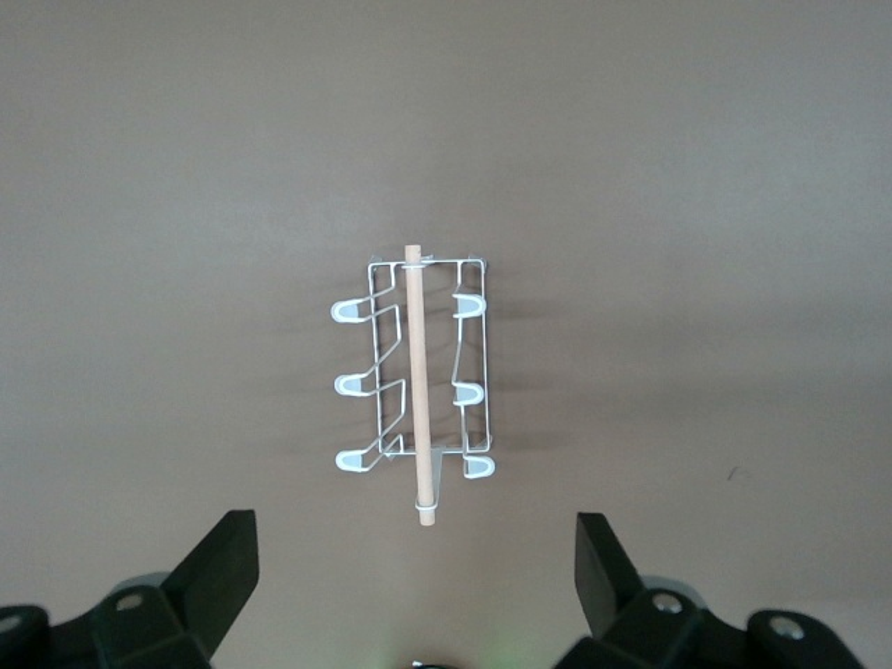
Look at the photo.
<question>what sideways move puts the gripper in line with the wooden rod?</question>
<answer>From here, 0.021 metres left.</answer>
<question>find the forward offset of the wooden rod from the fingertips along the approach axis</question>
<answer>I'd say 0.296 metres.</answer>
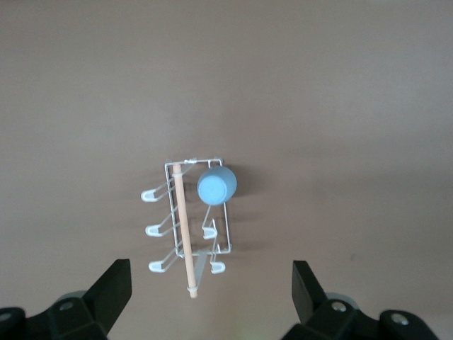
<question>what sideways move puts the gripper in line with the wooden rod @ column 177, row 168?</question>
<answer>From here, 0.078 metres left.</answer>
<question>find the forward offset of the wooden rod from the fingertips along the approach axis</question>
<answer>I'd say 0.311 metres.</answer>
